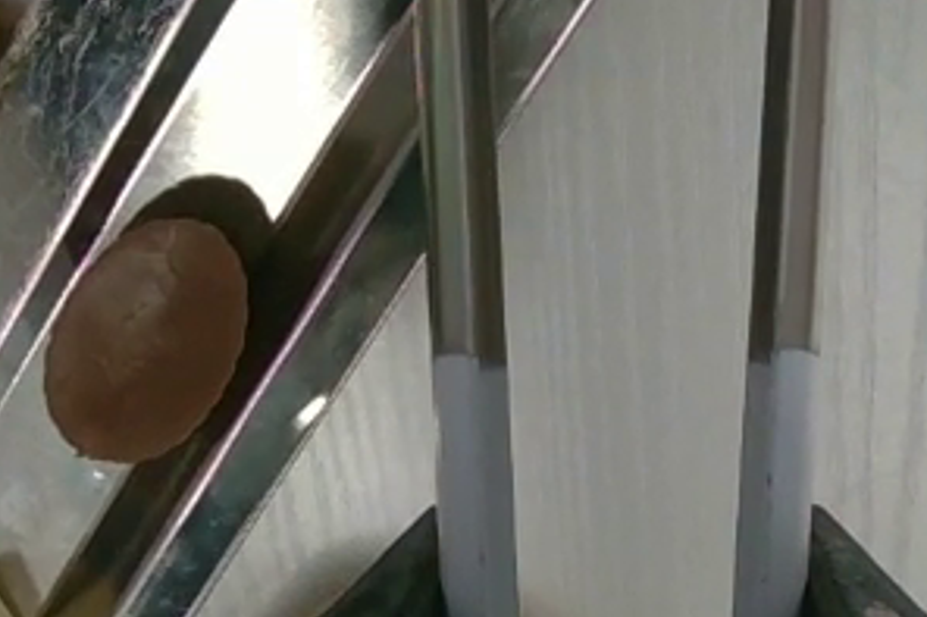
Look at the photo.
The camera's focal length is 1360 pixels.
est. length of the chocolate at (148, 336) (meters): 0.036
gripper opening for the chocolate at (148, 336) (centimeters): 2.4
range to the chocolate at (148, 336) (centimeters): 18.5
